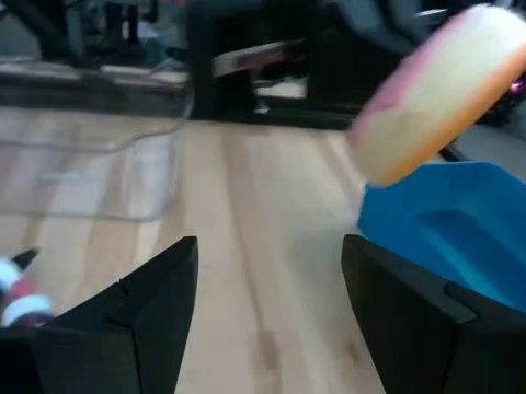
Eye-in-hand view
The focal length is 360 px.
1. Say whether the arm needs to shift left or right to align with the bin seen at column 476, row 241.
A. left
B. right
B.
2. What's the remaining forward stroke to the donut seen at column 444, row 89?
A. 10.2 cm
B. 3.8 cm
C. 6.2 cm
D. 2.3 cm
B.
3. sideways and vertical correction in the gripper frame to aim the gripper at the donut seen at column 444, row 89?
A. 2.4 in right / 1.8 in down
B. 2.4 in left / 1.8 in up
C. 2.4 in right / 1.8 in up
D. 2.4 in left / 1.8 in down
C.
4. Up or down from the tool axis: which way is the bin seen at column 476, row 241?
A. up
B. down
B.
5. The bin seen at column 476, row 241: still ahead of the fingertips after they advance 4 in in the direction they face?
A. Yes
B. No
A.
